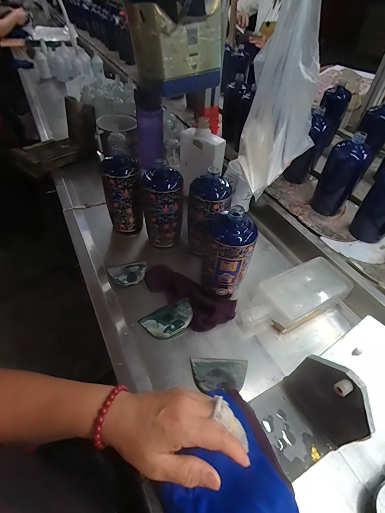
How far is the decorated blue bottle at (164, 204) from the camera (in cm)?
55.9
